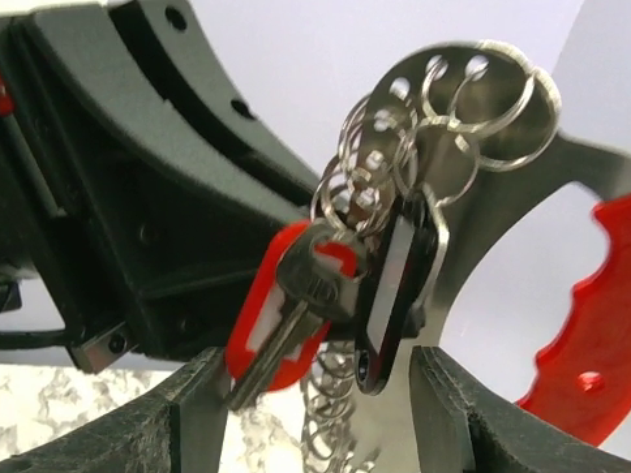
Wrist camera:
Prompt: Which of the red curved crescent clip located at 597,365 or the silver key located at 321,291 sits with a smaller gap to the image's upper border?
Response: the silver key

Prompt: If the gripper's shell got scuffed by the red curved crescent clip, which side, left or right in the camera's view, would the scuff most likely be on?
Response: right

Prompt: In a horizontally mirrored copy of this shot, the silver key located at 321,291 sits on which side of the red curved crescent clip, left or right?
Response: right

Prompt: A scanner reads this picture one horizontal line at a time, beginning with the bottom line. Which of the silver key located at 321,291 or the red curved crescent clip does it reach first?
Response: the red curved crescent clip

